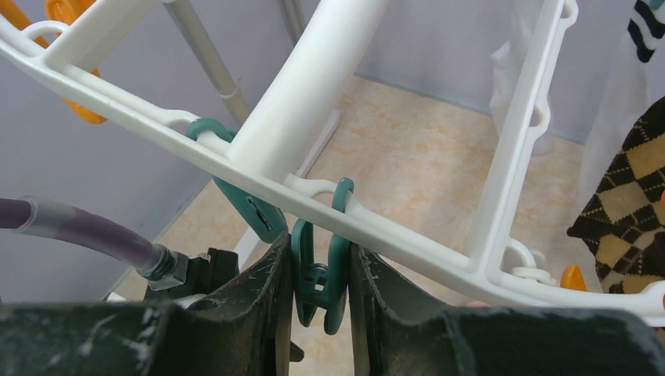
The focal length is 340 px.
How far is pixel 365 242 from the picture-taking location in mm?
115

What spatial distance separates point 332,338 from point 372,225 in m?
0.41

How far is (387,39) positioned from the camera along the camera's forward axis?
64.4cm

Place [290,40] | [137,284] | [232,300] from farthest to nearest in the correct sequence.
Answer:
[290,40]
[137,284]
[232,300]

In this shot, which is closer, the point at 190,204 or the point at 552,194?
the point at 552,194

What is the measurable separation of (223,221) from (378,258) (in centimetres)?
54.2

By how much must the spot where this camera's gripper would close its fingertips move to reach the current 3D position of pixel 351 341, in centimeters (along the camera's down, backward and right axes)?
(18.9, -31.9, 3.0)

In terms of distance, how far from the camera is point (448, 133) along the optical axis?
616 millimetres

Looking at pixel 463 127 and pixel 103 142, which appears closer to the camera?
pixel 103 142

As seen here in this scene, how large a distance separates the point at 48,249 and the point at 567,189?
81.1cm

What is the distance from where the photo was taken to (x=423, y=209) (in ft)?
1.80

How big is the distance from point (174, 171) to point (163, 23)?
25.7 cm

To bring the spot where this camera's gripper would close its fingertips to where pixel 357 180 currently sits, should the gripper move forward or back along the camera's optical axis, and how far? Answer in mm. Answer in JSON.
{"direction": "forward", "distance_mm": 451}

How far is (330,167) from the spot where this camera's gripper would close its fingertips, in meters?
0.48

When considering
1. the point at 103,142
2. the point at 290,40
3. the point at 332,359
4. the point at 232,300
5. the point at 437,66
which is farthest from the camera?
the point at 290,40

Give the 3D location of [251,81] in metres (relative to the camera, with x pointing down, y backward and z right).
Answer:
(-0.229, -0.714, -0.172)

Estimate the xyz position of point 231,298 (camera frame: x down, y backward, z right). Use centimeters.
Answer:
(2.4, -7.6, -2.3)

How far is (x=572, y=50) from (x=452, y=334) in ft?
1.93

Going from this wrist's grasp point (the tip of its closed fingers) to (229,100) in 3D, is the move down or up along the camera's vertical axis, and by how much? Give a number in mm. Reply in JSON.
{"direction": "up", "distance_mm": 124}

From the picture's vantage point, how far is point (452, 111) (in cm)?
64.0

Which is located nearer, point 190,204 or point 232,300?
point 232,300

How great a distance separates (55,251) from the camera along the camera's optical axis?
20.80 inches

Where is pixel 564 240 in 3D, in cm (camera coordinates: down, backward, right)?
(7.2, -48.5, 33.5)

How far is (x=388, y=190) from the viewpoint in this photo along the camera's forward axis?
0.58m

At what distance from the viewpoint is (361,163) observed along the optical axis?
61.7cm

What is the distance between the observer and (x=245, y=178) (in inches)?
4.49

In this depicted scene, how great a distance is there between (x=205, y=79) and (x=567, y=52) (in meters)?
0.59
